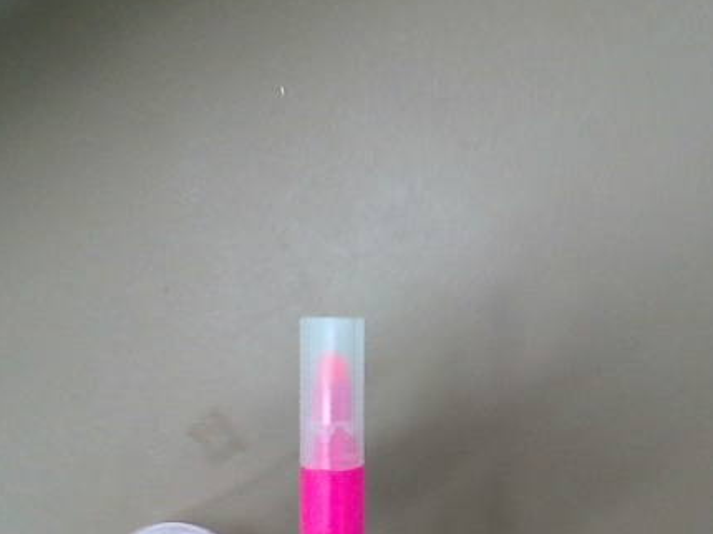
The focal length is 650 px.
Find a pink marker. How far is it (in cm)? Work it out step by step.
Pixel: (329, 340)
Edges: (301, 526), (364, 526)
Apparent size = 364 - 301 = 63 px
Actual size ≈ 1.5 cm
Distance = focal length × actual size / apparent size = 650 × 1.5 / 63 = 15.5 cm
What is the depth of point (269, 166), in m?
0.347
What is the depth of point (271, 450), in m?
0.358
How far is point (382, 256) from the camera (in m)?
0.348
